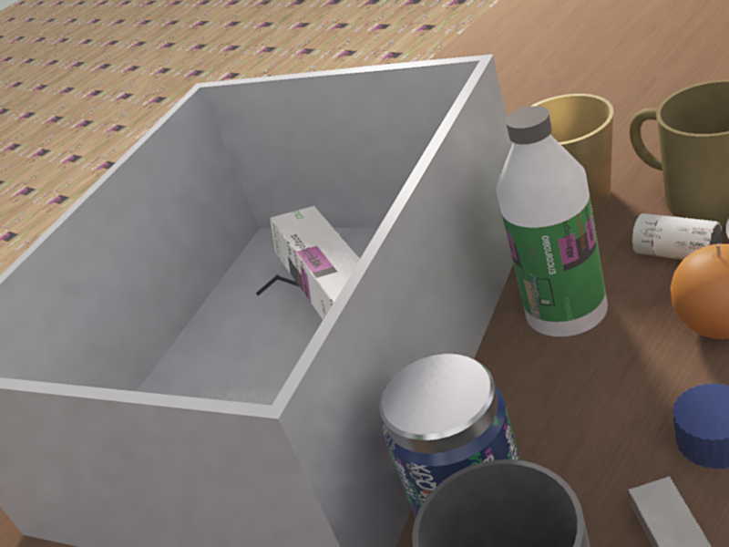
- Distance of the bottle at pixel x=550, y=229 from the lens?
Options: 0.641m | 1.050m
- 0.641m
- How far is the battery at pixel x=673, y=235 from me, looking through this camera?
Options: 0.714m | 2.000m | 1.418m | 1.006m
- 0.714m
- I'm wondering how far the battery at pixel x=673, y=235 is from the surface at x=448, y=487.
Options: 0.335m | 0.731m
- 0.335m
